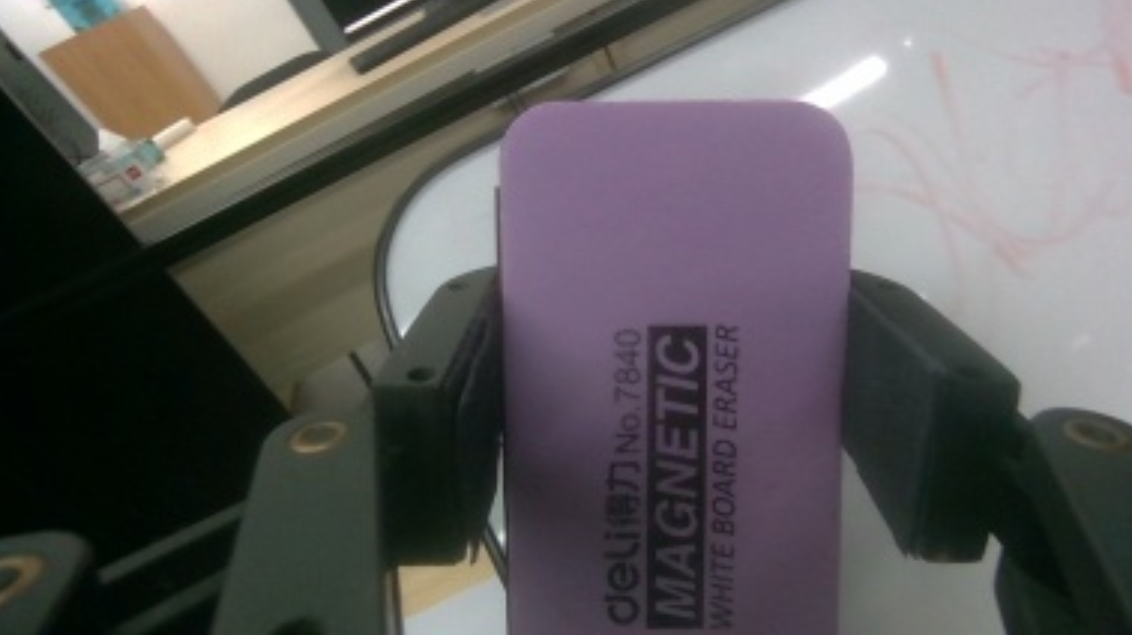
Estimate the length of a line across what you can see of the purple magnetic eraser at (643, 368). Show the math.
Real size ≈ 4.4 cm
Edges: (507, 368), (840, 368)
Size in pixels = 840 - 507 = 333 px
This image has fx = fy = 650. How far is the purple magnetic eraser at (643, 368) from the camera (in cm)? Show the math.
Distance = focal length * real size / size in pixels = 650 * 4.4 / 333 = 8.6 cm
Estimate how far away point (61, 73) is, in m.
4.075
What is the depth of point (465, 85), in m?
1.228
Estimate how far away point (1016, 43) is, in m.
0.156
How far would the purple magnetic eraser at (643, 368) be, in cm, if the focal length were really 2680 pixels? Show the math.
Distance = focal length * real size / size in pixels = 2680 * 4.4 / 333 = 35.4 cm
